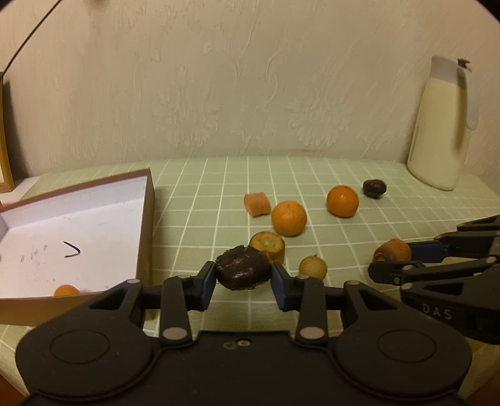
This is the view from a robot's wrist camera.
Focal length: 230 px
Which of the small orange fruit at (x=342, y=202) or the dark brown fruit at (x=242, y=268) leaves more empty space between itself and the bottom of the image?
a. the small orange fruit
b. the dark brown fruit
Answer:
a. the small orange fruit
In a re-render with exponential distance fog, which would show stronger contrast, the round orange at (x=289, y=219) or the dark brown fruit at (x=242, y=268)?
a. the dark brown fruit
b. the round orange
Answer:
a. the dark brown fruit
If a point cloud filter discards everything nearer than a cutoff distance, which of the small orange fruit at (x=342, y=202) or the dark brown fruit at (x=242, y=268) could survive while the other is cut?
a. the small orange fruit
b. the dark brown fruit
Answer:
a. the small orange fruit
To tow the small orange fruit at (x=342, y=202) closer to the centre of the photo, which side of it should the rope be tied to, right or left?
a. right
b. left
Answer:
b. left
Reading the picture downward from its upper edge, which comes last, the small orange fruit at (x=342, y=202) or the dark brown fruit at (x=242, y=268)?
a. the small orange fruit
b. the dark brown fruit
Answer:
b. the dark brown fruit
